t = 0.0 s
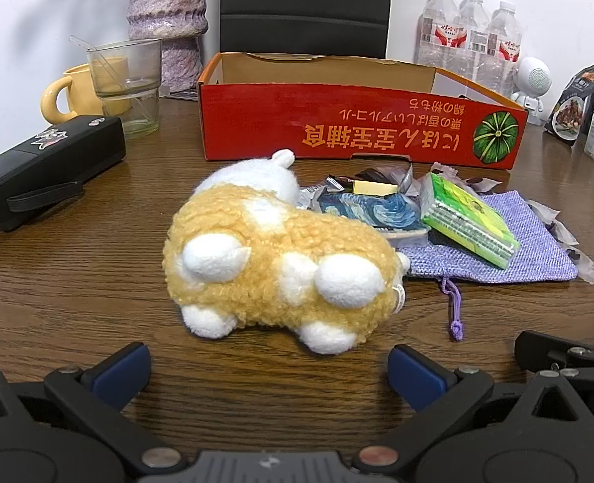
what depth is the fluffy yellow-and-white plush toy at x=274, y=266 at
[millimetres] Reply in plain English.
About 138 mm from the camera.
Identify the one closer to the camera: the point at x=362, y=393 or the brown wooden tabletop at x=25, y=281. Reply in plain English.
Should be the point at x=362, y=393.
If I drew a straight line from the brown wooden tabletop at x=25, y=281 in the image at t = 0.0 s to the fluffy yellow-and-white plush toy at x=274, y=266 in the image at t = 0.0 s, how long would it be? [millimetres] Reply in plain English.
Around 162 mm, point to point.
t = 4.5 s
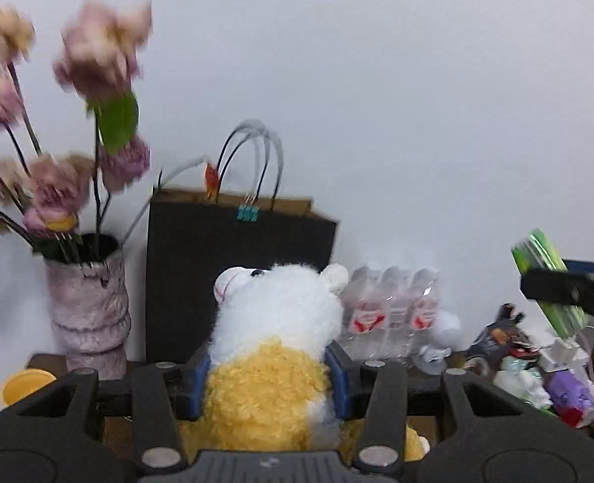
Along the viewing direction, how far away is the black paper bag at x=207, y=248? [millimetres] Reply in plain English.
It's about 477 mm away.
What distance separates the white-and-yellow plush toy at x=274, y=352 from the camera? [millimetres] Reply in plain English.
Close to 119 mm.
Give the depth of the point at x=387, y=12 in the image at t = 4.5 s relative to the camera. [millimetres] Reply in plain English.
Somewhere near 513 mm.
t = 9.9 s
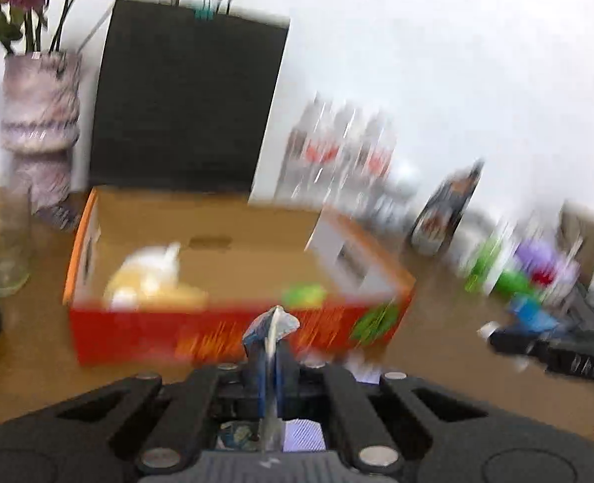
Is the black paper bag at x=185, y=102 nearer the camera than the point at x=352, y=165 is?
Yep
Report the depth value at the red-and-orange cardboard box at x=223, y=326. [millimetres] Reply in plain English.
About 292 mm from the camera.
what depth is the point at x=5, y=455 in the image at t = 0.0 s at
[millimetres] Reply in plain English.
Roughly 43 mm.
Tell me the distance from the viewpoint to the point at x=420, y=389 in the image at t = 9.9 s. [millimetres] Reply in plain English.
I'd say 86 mm.
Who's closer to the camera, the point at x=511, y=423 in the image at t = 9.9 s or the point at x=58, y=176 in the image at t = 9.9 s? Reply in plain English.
It's the point at x=511, y=423 in the image at t = 9.9 s.
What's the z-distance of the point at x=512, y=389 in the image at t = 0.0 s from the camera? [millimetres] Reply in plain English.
The point at x=512, y=389 in the image at t = 0.0 s sits about 80 mm away.
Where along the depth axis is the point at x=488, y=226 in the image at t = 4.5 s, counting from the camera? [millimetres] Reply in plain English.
The point at x=488, y=226 in the image at t = 4.5 s sits about 694 mm away.
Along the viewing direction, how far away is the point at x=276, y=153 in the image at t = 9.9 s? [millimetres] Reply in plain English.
Close to 685 mm.
